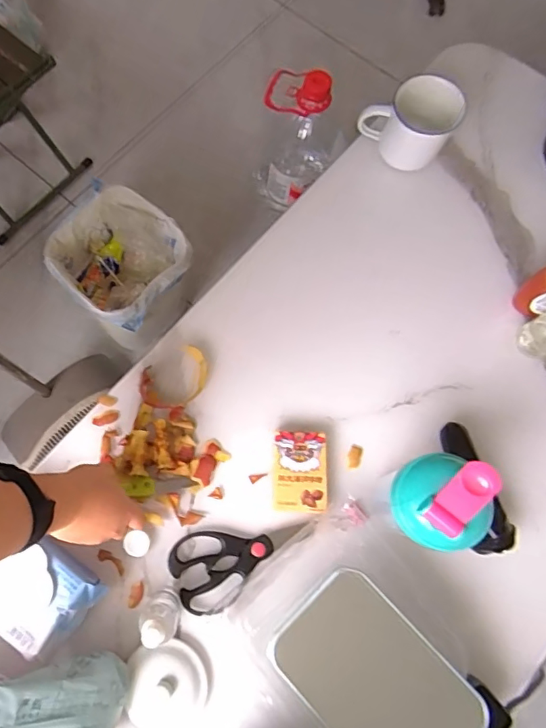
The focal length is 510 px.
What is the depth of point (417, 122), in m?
0.685
